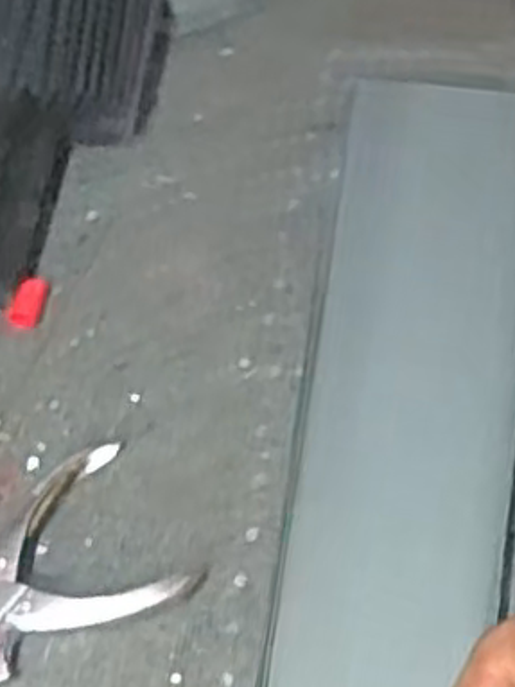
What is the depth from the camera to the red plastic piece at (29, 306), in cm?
66.6
